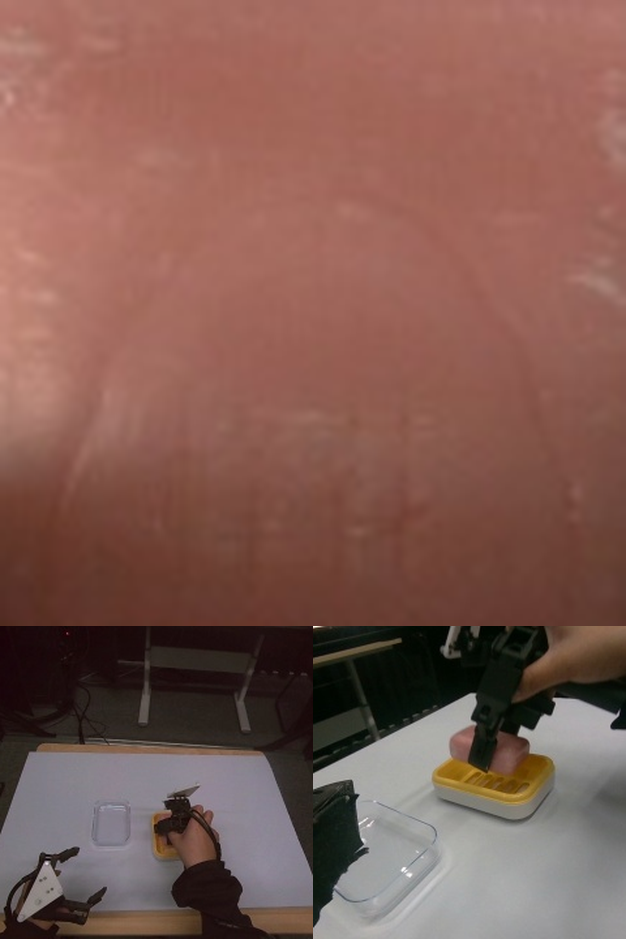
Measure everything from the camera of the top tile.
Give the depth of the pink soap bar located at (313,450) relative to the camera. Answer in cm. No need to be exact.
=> Around 7 cm
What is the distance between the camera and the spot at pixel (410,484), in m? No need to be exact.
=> Around 0.07 m
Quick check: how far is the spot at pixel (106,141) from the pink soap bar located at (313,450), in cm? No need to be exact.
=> Around 2 cm
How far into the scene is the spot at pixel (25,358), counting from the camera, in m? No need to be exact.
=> Around 0.07 m
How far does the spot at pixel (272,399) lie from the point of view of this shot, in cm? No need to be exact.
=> Around 7 cm
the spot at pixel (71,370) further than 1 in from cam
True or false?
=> True
